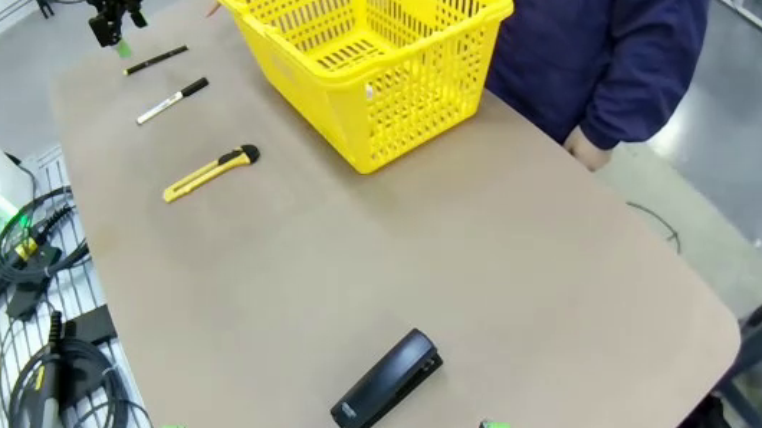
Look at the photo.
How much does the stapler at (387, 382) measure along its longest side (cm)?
approx. 11.3 cm
